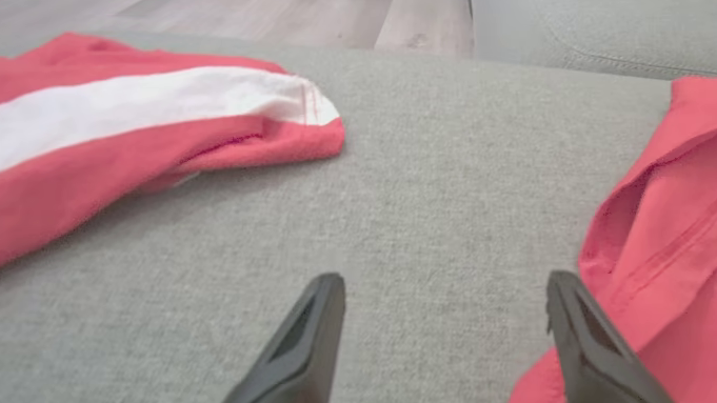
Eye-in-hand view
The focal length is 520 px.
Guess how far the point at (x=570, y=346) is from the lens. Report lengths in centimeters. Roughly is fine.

8 centimeters

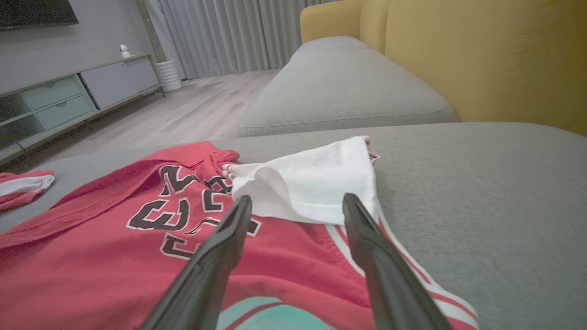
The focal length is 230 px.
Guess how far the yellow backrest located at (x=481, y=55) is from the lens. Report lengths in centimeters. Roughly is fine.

45 centimeters

